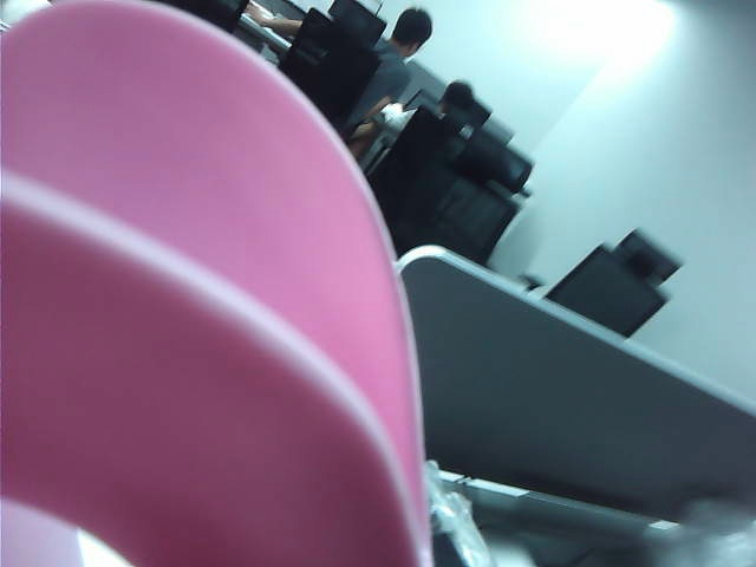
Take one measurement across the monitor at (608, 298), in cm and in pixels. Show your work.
Actual span ≈ 42.5 cm
Opposite edges: (573, 270), (641, 324)
Span in pixels = sqrt((641 - 573)^2 + (324 - 270)^2) = 87 px
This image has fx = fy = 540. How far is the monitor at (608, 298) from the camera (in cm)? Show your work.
Distance from the camera = focal length * actual span / span in pixels = 540 * 42.5 / 87 = 263.8 cm
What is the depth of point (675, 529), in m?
1.034
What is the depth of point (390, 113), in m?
3.503
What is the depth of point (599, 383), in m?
0.776
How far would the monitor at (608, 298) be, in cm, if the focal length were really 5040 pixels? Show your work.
Distance from the camera = focal length * actual span / span in pixels = 5040 * 42.5 / 87 = 2462.1 cm
